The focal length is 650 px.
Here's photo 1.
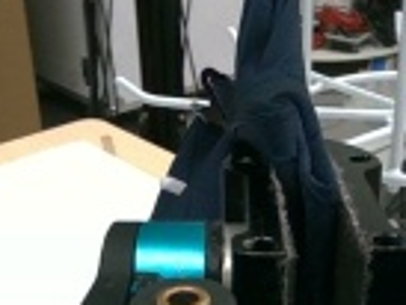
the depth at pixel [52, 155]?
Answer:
0.703 m
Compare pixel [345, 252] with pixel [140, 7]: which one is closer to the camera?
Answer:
Pixel [345, 252]
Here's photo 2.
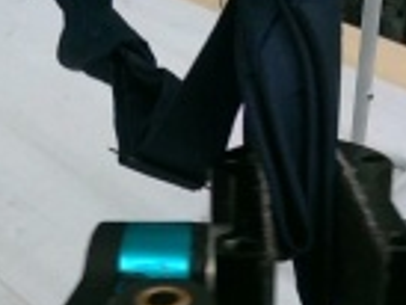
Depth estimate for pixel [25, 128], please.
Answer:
0.369 m
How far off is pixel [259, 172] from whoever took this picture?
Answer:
0.100 m
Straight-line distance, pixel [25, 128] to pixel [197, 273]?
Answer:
0.306 m
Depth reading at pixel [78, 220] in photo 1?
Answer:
0.570 m
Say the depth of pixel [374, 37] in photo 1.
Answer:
3.023 m
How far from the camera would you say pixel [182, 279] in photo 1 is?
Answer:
0.071 m
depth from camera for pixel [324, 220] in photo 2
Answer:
0.098 m
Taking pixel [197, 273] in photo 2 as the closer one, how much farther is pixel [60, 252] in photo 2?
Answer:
0.214 m
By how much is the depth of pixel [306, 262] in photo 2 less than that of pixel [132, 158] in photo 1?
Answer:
0.624 m
